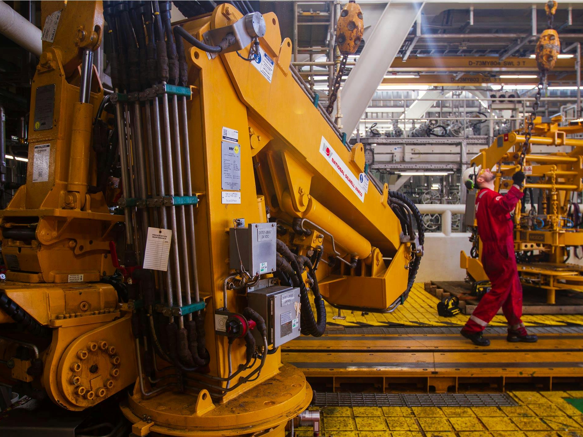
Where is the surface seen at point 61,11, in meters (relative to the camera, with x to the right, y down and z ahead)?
(-1.34, -1.20, 2.37)

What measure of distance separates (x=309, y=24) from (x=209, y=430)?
247 inches

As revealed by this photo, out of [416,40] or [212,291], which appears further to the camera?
[416,40]

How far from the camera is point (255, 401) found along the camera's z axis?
2116 millimetres

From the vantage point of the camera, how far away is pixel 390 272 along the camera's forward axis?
4005 millimetres

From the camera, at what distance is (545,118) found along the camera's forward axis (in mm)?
16224

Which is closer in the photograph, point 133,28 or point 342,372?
point 133,28

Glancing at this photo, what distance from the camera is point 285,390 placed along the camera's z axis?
2.26 meters

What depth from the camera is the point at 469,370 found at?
3.45 m

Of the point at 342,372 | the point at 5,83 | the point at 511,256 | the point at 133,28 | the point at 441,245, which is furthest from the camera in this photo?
the point at 441,245

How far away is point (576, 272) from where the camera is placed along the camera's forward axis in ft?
18.4

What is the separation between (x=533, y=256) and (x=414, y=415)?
17.0 feet

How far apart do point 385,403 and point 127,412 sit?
6.46 feet

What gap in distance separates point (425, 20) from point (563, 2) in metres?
2.64

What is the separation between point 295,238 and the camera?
3008 millimetres

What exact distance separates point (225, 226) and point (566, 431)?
2713mm

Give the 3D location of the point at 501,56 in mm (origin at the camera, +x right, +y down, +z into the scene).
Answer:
(5088, -3937, 9909)

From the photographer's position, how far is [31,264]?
215 centimetres

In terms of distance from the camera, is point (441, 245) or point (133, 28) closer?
point (133, 28)

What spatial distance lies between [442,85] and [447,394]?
1109 centimetres

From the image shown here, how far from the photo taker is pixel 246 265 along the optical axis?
204 cm

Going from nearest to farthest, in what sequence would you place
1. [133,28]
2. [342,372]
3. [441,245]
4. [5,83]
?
[133,28] < [342,372] < [5,83] < [441,245]

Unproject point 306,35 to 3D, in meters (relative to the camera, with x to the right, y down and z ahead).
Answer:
(0.28, -3.32, 7.42)
